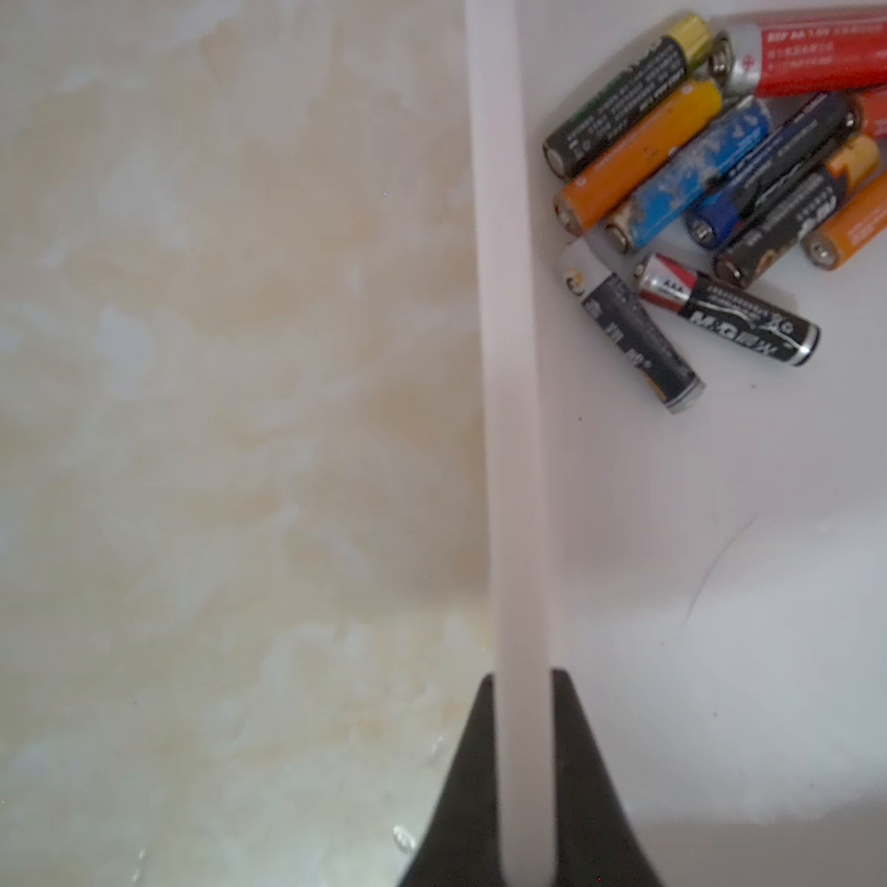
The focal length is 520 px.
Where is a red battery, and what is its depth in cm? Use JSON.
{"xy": [778, 54], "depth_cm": 11.9}
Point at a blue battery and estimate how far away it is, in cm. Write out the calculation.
Location: (665, 195)
Endpoints: (615, 242), (765, 105)
Size in pixels = sqrt((765 - 615)**2 + (242 - 105)**2) = 203 px
Physical size ~ 4.7 cm
Depth = focal length * physical size / size in pixels = 520 * 4.7 / 203 = 12.0 cm
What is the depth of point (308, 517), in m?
0.121
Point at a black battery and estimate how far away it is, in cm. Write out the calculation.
Location: (717, 307)
Endpoints: (636, 271), (813, 350)
Size in pixels = sqrt((813 - 636)**2 + (350 - 271)**2) = 194 px
Physical size ~ 4.5 cm
Depth = focal length * physical size / size in pixels = 520 * 4.5 / 194 = 12.1 cm
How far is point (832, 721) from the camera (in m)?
0.124
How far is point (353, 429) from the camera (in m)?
0.122
